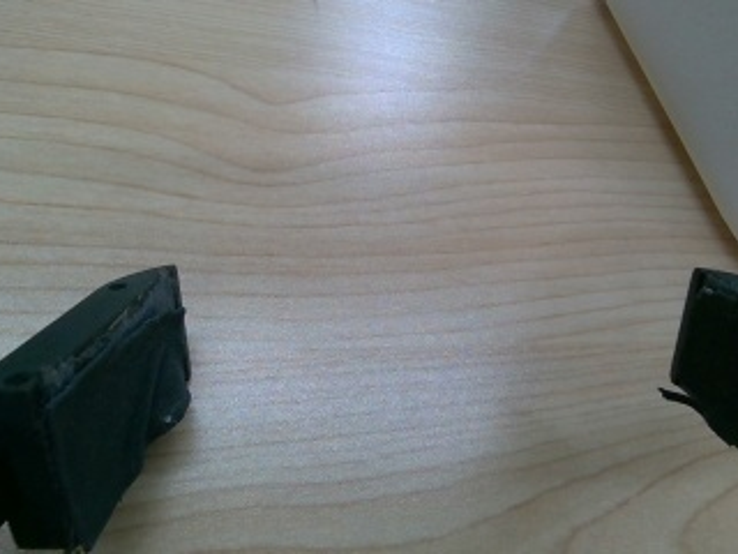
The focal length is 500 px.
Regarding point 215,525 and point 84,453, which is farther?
point 215,525

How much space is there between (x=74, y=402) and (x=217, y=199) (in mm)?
70

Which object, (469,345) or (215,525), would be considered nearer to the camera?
(215,525)

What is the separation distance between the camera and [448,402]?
10.6 centimetres

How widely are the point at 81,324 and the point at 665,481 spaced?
4.63 inches

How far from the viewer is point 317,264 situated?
117 mm

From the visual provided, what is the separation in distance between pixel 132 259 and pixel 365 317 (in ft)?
0.169

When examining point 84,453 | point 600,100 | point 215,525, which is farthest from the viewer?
point 600,100

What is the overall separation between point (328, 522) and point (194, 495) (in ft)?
0.079

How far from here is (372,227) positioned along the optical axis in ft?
0.413

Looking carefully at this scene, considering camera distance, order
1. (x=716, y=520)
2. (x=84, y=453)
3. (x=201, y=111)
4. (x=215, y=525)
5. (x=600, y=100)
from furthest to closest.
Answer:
(x=600, y=100) > (x=201, y=111) > (x=716, y=520) > (x=215, y=525) > (x=84, y=453)

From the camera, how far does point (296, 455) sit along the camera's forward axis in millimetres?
94

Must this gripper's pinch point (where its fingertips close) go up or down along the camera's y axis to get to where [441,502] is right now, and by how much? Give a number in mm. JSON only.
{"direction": "down", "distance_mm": 41}

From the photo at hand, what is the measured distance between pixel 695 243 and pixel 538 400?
84 mm

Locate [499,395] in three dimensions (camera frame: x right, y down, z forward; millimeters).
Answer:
(29, 26, 110)

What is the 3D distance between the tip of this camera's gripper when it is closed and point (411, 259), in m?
0.014

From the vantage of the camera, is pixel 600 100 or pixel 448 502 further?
pixel 600 100

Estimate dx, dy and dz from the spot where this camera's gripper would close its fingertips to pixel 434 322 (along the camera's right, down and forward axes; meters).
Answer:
(0.003, 0.008, 0.004)

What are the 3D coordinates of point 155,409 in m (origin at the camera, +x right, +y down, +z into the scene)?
(-0.033, 0.020, 0.077)

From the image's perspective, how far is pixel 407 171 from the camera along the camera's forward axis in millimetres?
138

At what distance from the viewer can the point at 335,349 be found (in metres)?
0.107

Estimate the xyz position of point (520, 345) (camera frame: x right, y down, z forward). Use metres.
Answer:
(0.036, 0.016, 0.118)

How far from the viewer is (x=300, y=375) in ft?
0.336

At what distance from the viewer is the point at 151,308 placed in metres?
0.074

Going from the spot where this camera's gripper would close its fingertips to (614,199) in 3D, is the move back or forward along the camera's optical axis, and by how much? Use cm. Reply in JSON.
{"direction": "forward", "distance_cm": 4.2}

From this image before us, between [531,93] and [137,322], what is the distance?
151mm

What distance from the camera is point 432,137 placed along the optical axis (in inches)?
5.82
